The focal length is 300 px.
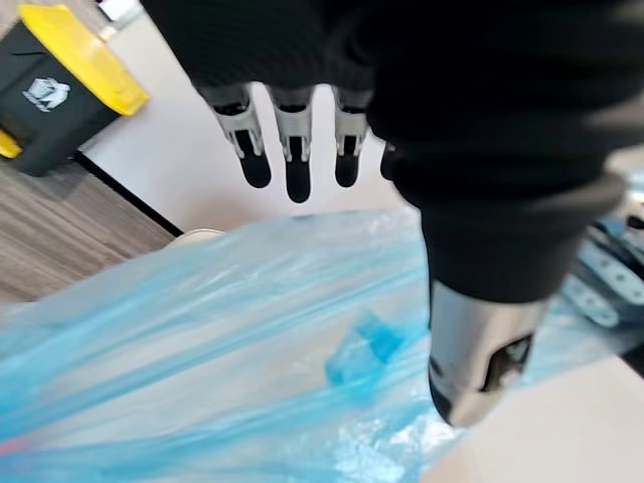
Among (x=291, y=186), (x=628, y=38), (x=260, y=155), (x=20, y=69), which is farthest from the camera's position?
(x=20, y=69)

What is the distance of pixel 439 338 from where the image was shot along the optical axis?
0.239ft

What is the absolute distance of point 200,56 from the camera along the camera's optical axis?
0.066 metres

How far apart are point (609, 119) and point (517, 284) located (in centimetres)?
2.8

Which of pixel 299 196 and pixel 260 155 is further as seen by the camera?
pixel 299 196

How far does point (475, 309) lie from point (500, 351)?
14 millimetres

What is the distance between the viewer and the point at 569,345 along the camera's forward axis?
158mm

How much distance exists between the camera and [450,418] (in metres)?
0.084

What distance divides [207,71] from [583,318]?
0.591 feet

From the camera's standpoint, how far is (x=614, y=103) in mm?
42

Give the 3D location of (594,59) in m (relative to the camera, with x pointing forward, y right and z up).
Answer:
(0.039, 0.034, 0.025)

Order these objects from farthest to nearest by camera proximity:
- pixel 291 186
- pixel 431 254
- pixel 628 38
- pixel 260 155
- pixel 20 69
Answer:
1. pixel 20 69
2. pixel 291 186
3. pixel 260 155
4. pixel 431 254
5. pixel 628 38

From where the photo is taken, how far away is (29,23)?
2.419ft

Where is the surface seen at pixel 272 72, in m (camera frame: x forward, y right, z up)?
(0.067, -0.013, 0.039)

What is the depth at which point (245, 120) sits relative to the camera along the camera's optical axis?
0.125 m

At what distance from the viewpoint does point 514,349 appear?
6.6 cm

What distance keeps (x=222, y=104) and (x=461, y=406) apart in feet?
0.396

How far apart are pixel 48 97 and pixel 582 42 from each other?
3.947ft

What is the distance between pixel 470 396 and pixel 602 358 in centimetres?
12.1

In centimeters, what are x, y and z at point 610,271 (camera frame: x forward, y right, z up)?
(12.5, 11.5, -0.9)

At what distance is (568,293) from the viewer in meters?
0.141

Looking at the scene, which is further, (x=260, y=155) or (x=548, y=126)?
(x=260, y=155)

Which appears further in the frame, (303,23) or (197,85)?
(197,85)
